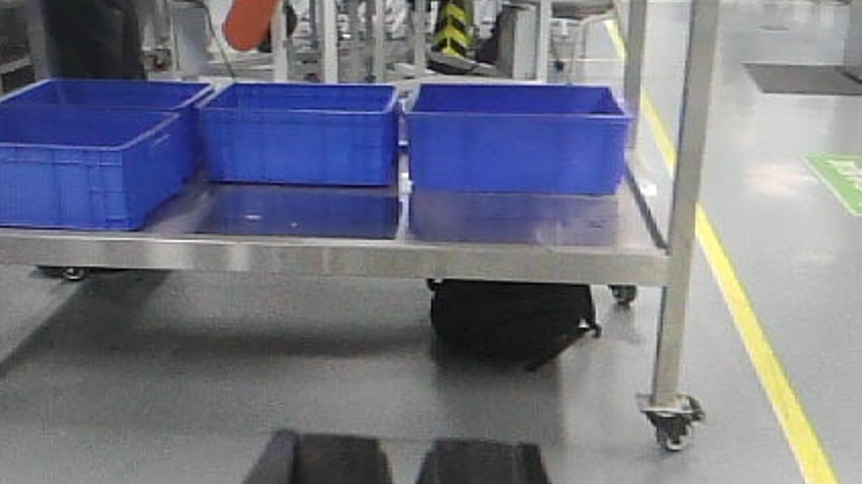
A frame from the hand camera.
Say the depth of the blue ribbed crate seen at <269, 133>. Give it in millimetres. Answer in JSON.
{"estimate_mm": 2048}
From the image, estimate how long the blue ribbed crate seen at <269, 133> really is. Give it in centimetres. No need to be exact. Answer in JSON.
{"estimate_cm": 40}
